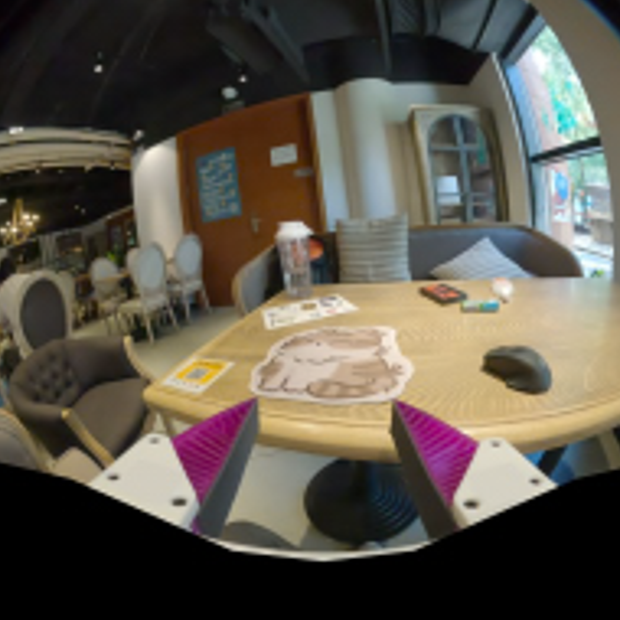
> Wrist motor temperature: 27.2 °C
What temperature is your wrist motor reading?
My wrist motor is reading 27.2 °C.
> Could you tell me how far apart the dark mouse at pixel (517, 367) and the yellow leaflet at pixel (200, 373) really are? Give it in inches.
Best guess: 19.4 inches.
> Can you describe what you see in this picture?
My gripper's two purple-padded fingers are in front of a wooden table holding a cat-shaped mat, a dark computer mouse, a clear bottle and some small items, in a café-like room with chairs, a cushioned sofa and a window.
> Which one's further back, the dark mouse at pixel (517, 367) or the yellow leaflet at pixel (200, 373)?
I think the yellow leaflet.
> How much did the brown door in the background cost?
I can't tell what the door cost from a photo.
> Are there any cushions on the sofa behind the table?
Yes, there are cushions on the sofa.
